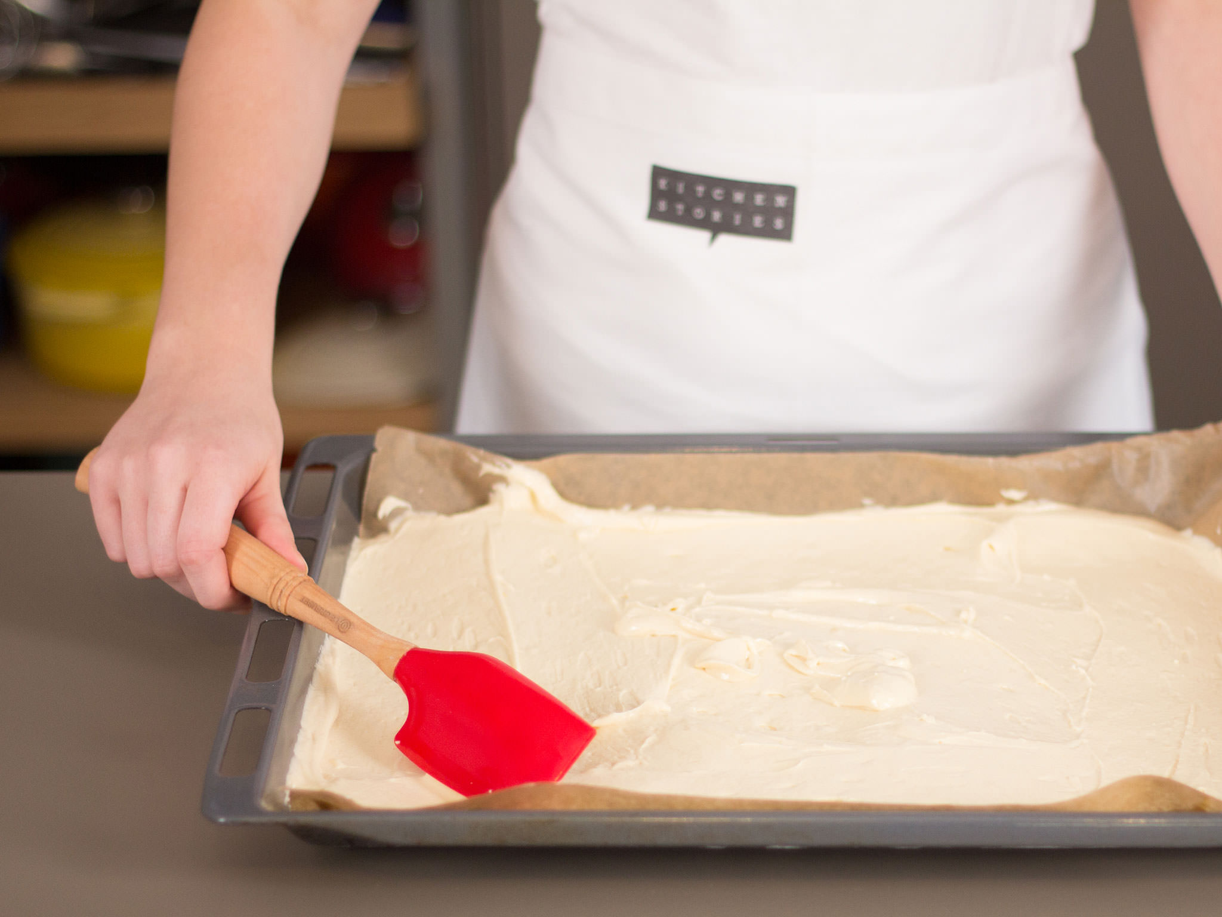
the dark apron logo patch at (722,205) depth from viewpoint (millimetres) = 1043
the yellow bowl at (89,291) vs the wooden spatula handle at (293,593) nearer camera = wooden spatula handle
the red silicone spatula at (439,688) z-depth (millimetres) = 794
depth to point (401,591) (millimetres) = 916
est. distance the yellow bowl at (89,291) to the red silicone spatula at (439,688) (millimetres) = 985
